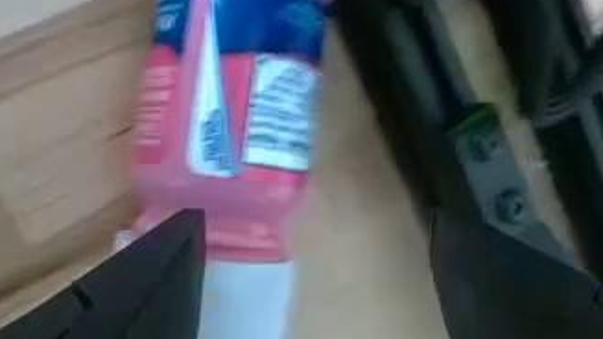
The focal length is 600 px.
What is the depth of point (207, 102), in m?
0.115
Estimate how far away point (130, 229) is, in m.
0.143
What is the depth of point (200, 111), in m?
0.114
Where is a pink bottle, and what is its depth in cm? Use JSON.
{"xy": [231, 76], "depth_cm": 11.7}
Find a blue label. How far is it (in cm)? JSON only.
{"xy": [268, 11], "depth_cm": 12.0}
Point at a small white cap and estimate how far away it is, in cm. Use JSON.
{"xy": [248, 301], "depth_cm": 12.2}
